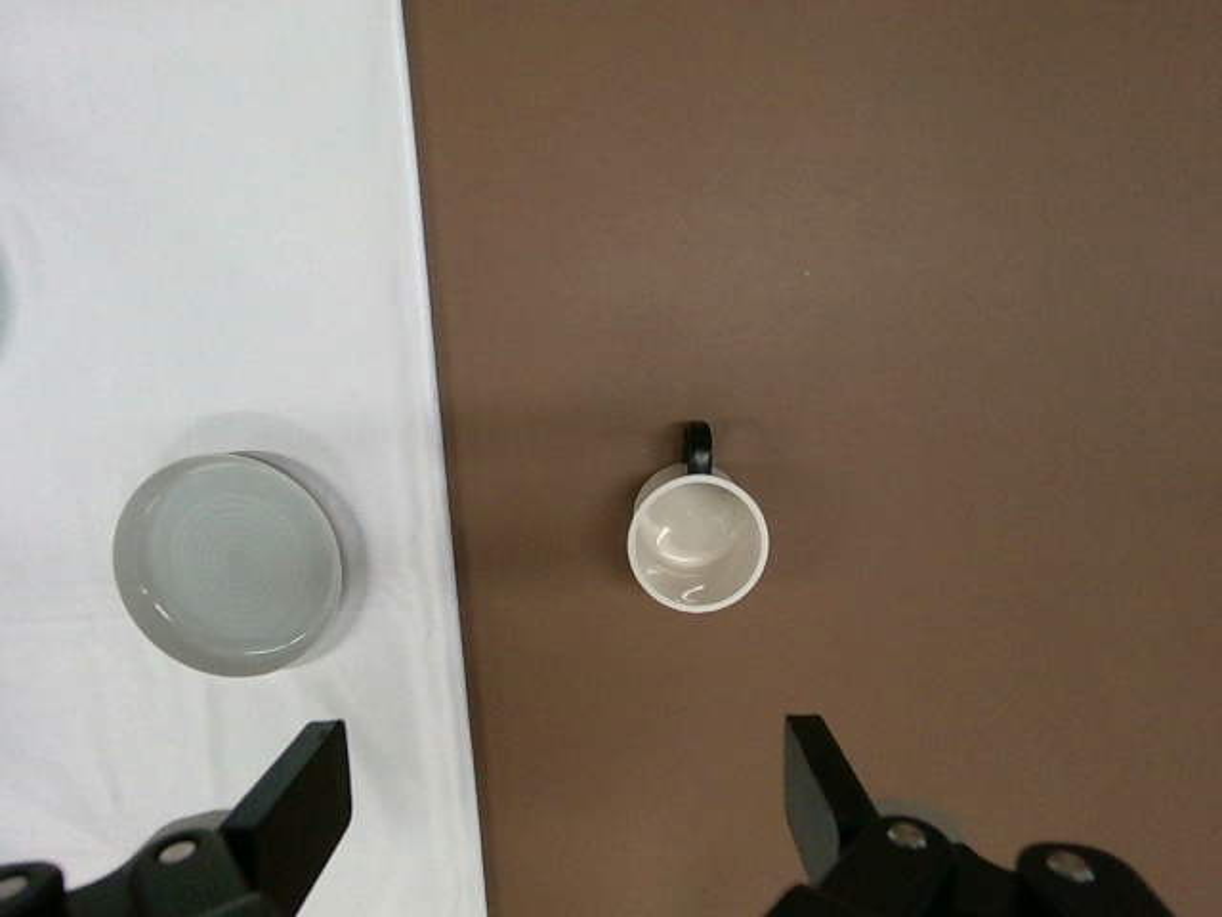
Judging by the image, how wide do you think the gray plate at x=228, y=562 is (centimeters)?
18.8 cm
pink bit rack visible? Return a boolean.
false
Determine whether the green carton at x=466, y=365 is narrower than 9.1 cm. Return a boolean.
can't see any green carton
